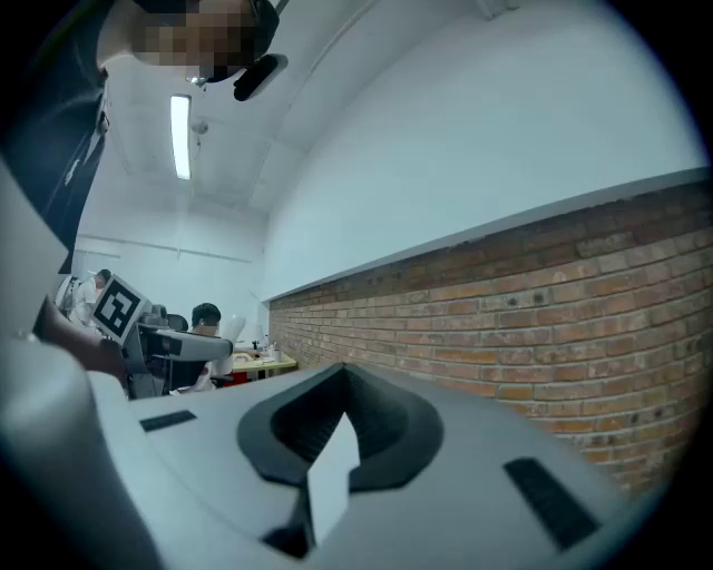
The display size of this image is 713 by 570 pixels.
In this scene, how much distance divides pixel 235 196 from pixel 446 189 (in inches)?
115.38

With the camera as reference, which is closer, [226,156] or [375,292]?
[375,292]

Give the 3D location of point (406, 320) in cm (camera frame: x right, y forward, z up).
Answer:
(23.2, 72.6, -15.9)

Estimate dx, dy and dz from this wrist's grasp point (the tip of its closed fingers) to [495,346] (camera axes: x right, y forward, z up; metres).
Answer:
(0.471, 0.334, -0.152)

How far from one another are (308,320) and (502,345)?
1355 millimetres

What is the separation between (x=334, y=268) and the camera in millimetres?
960

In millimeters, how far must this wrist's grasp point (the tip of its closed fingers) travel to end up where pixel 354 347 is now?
899

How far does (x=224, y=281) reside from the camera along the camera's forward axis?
212.1 centimetres

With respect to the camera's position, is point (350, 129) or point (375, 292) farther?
point (350, 129)

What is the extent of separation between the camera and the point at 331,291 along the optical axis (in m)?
1.205

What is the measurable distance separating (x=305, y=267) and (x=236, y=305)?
1.692 m

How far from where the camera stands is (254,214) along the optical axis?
8.459 feet

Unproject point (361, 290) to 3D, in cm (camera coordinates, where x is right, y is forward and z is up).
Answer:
(4.3, 97.2, -3.2)

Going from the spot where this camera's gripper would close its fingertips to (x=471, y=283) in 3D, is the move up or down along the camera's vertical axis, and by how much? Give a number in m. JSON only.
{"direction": "up", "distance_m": 0.058}

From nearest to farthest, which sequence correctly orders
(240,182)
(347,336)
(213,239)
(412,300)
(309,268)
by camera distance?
1. (412,300)
2. (347,336)
3. (309,268)
4. (240,182)
5. (213,239)

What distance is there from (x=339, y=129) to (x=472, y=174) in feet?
4.651

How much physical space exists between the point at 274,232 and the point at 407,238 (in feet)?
7.435

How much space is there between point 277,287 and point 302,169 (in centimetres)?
146.9

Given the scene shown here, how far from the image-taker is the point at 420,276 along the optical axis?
0.699 m

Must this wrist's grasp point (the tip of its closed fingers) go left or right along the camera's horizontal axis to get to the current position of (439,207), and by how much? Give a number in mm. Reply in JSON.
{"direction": "right", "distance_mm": 300}

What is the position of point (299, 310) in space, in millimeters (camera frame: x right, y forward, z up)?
(-542, 1612, -252)

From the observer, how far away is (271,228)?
2.546 meters

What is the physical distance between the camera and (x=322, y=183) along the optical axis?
126.5cm

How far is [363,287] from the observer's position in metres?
0.961

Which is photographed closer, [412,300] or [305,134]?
[412,300]

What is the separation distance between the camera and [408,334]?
2.316 ft

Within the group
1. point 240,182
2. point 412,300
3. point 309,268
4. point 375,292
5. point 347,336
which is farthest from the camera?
point 240,182
